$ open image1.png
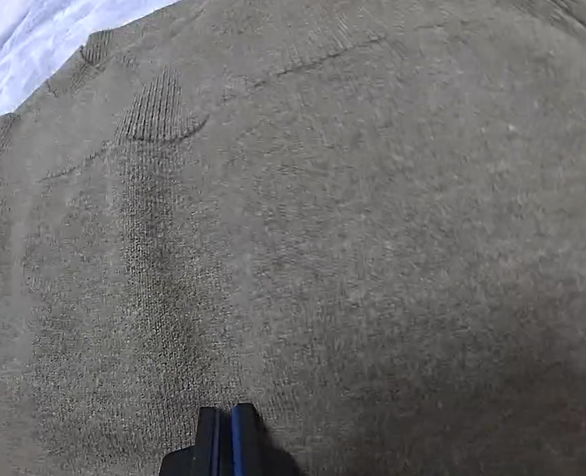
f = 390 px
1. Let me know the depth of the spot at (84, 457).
100 mm
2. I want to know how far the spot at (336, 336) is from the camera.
98 mm
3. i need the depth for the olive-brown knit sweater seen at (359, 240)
106 mm
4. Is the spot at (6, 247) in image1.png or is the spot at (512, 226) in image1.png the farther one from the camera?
The spot at (6, 247) in image1.png
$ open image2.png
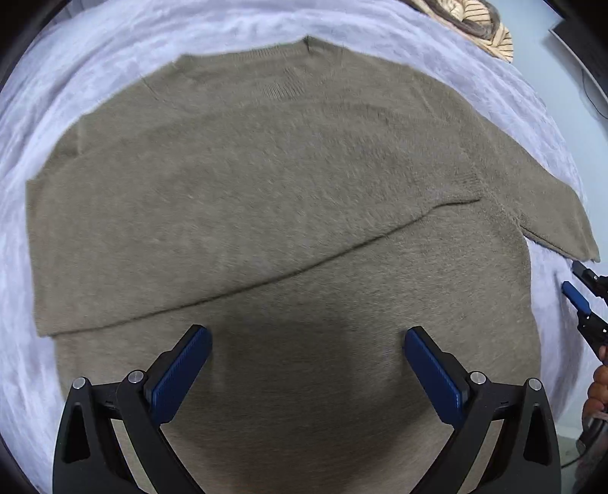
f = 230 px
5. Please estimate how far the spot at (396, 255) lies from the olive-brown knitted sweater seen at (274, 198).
80 mm
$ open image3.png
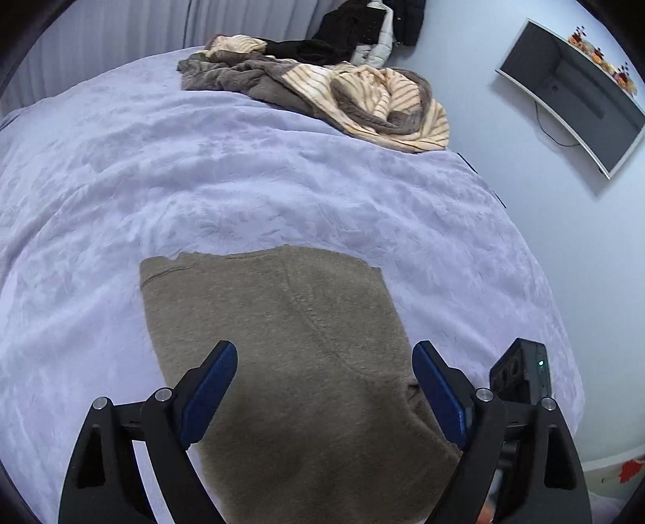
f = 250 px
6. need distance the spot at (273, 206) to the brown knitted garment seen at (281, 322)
139 mm
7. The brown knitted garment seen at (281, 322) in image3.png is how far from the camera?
223 mm
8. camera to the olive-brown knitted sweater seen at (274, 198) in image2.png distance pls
131 mm
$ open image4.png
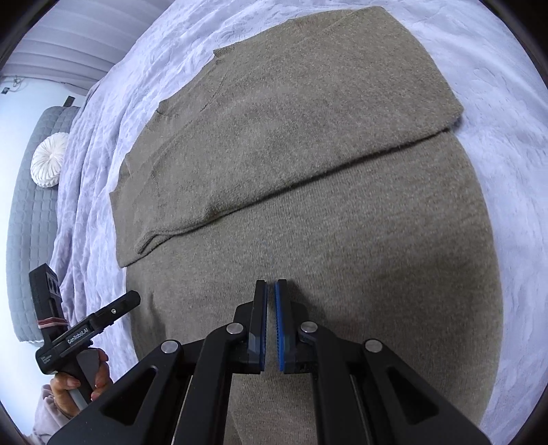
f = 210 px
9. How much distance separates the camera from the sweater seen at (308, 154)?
126 mm
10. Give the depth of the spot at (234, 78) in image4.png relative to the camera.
180 mm
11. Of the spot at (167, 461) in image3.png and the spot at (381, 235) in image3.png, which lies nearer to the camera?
The spot at (167, 461) in image3.png
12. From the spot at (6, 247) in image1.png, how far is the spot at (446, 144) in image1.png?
184 mm
